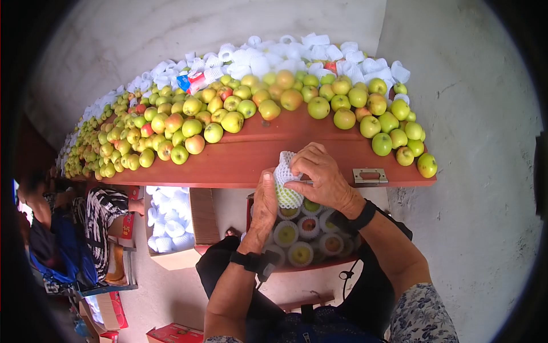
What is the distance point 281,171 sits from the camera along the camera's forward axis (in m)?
0.32

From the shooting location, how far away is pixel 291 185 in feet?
1.00

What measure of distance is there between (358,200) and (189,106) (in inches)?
21.67

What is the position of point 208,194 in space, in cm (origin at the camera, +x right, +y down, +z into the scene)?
(-33.0, 8.3, 74.3)

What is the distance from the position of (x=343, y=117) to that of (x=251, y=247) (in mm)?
418

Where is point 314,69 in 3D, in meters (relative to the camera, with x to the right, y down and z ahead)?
(0.125, -0.407, 0.577)

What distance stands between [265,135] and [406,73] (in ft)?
2.09

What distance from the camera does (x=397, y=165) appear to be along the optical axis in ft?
1.44

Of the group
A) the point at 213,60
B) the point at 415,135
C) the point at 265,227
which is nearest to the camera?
the point at 265,227

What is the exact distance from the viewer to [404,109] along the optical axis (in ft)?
1.34

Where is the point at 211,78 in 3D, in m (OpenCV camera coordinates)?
(-0.278, -0.385, 0.581)

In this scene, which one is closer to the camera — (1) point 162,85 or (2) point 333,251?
(2) point 333,251

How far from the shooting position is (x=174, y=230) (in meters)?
0.57

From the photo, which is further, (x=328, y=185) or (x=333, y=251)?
(x=333, y=251)

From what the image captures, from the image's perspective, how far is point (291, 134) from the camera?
52.4 centimetres

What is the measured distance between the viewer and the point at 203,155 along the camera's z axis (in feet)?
1.68

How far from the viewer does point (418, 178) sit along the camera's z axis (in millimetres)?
424

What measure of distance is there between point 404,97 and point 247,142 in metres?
0.60

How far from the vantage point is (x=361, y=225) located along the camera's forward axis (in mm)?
293

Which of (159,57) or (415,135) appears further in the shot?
(159,57)

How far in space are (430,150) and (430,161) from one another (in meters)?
0.11

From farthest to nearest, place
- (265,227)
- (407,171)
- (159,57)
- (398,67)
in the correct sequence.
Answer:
(159,57), (398,67), (407,171), (265,227)

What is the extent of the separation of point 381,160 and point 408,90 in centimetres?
40.1
